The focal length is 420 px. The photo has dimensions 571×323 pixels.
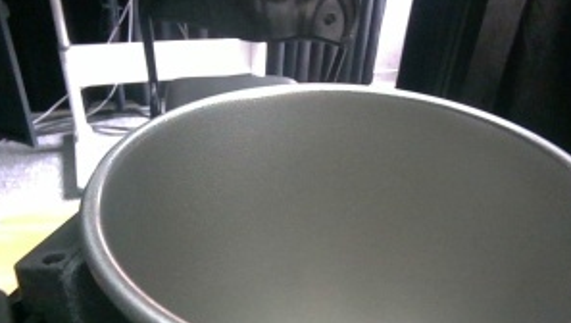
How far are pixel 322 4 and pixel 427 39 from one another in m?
0.60

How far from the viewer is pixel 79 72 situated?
153.0 centimetres

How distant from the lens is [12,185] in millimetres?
1417

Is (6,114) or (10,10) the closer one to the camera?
(6,114)

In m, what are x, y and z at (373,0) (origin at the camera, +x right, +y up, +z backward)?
(0.443, 0.797, -2.124)

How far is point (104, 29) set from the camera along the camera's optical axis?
1634 millimetres

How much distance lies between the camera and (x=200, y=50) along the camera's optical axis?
69.10 inches

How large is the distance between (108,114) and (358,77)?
1302 mm

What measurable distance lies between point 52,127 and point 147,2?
50.22 inches

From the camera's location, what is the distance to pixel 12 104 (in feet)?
4.42

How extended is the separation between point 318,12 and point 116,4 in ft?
3.49

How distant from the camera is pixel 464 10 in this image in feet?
4.08

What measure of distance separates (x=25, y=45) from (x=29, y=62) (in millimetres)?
70

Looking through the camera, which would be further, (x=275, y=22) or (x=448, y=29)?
(x=448, y=29)

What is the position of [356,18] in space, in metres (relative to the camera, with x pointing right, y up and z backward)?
(0.143, 0.285, -0.851)

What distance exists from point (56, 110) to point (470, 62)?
66.60 inches

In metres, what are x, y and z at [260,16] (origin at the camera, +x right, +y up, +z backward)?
(-0.048, 0.280, -0.830)

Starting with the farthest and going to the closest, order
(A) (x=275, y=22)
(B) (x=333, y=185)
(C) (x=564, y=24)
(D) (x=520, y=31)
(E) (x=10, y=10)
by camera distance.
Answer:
1. (E) (x=10, y=10)
2. (D) (x=520, y=31)
3. (C) (x=564, y=24)
4. (A) (x=275, y=22)
5. (B) (x=333, y=185)

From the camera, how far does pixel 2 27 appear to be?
4.005 ft

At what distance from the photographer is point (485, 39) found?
127.8cm

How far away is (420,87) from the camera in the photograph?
53.05 inches

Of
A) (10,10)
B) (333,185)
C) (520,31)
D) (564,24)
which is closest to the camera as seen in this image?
(333,185)

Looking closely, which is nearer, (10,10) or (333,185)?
(333,185)
